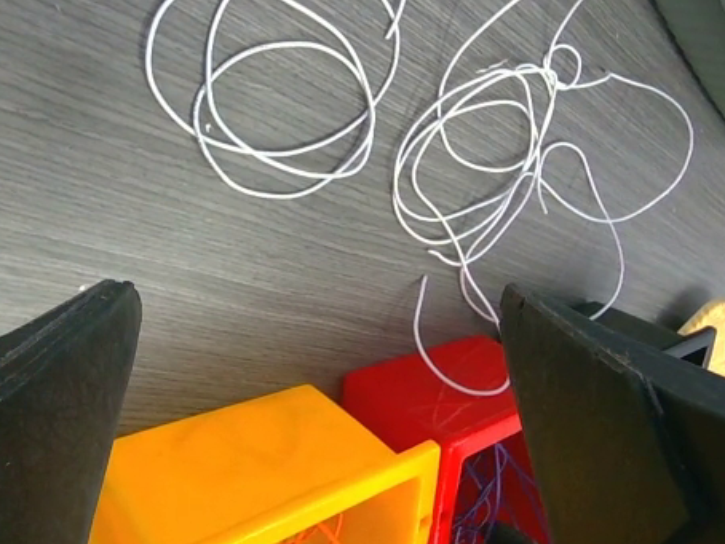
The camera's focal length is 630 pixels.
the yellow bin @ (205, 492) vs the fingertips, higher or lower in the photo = lower
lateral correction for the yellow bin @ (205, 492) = 41 mm left
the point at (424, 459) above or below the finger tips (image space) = below
